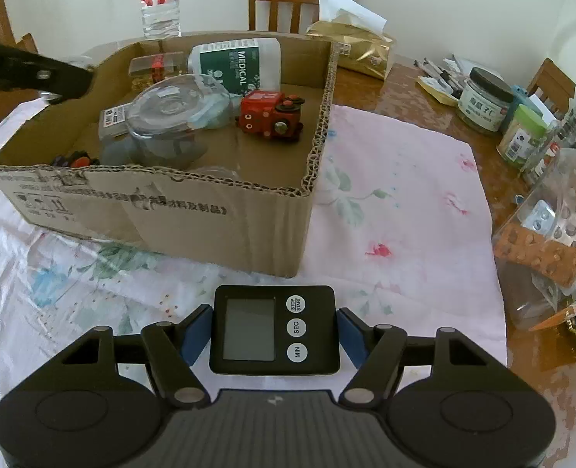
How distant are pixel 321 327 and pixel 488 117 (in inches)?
14.24

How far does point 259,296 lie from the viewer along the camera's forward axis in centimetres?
14.2

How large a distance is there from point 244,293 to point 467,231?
0.191m

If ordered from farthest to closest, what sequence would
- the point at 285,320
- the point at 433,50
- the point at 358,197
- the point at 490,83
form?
1. the point at 433,50
2. the point at 490,83
3. the point at 358,197
4. the point at 285,320

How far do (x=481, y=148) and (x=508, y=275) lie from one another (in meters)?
0.196

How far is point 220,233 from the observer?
0.463 ft

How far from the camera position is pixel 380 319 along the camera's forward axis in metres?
0.166

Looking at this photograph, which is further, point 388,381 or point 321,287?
point 321,287

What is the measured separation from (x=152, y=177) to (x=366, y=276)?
0.140 metres

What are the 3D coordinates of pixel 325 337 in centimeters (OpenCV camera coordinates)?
(1.9, 5.1, 13.4)

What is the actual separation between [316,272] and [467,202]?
167 mm

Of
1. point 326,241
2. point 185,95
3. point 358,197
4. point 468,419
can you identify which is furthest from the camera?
point 358,197

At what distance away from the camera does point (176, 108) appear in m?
0.108

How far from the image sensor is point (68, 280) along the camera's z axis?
164 millimetres

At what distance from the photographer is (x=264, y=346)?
0.420 ft

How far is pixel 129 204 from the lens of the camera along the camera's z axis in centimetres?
13.3

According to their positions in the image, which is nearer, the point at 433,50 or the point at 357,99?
the point at 357,99

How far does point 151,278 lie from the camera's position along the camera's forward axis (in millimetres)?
172

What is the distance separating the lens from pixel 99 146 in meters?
0.223

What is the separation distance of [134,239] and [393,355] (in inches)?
6.31

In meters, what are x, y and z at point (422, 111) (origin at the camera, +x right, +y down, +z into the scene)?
(0.180, -0.164, 0.328)

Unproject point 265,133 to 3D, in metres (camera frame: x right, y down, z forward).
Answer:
(-0.017, -0.077, 0.211)

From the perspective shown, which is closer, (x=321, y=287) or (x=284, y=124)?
(x=321, y=287)
